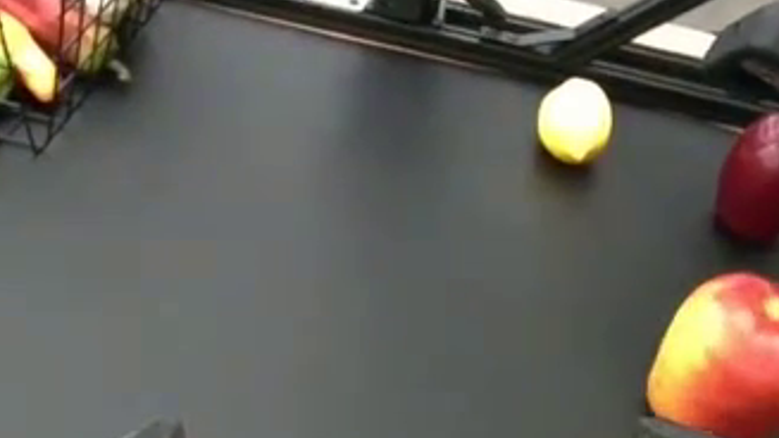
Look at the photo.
Someone behind the camera is looking at the red apple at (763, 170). Which way should they turn their head to see the lemon, right or left?
(A) left (B) right
Answer: A
From the camera's view, the lemon is on which side of the red apple: right or left?
(A) right (B) left
Answer: B
